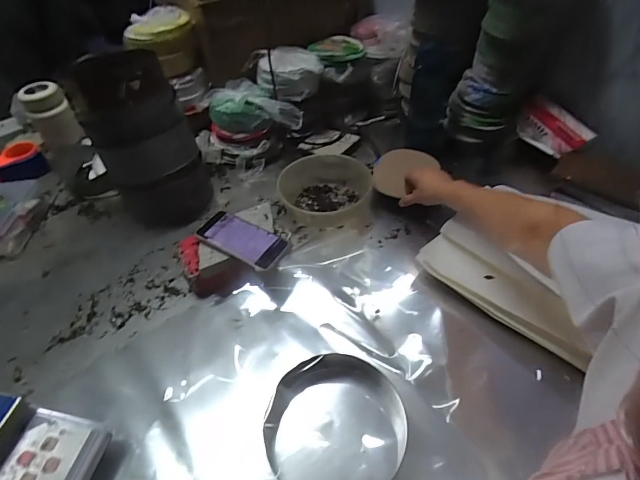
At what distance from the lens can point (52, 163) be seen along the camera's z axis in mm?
1027

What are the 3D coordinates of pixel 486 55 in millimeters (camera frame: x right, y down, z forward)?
(350, -389, 796)

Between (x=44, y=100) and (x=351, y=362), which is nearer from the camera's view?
(x=351, y=362)

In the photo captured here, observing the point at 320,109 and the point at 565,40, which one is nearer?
the point at 565,40

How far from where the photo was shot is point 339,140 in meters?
0.988

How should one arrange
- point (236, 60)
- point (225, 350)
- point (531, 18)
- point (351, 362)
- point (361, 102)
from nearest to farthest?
point (351, 362), point (225, 350), point (531, 18), point (236, 60), point (361, 102)

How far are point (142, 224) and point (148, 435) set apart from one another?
468mm

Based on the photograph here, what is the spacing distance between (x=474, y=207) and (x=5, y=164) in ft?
3.667

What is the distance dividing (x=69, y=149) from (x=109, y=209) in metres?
0.263

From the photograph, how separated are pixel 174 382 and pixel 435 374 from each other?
1.345ft

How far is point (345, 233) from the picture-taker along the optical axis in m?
0.784

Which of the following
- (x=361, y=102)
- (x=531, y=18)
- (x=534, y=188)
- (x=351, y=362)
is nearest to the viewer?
(x=351, y=362)

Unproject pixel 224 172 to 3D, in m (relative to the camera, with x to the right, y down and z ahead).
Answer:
(-0.245, -0.174, 0.968)

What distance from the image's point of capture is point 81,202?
0.917 meters

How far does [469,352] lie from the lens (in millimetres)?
597

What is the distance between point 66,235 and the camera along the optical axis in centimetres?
83.6

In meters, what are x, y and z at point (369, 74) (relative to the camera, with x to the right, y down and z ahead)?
(0.132, -0.441, 1.007)

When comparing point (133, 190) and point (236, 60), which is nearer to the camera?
point (133, 190)

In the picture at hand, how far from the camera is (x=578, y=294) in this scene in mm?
367

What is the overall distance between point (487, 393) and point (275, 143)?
72.5 centimetres

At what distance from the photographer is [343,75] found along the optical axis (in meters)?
0.960

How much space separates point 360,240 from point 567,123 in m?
0.534

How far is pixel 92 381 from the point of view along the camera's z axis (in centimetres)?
60.1
